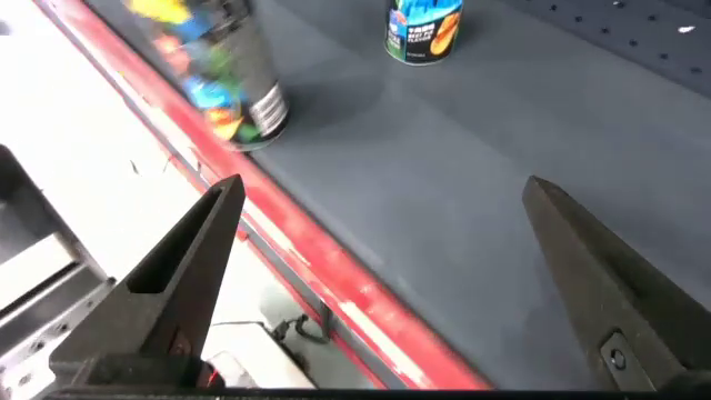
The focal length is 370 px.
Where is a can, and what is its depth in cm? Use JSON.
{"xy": [423, 20], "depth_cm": 29.2}
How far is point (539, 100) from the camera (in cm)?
30.4
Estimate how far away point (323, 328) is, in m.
1.042
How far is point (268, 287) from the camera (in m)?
1.197
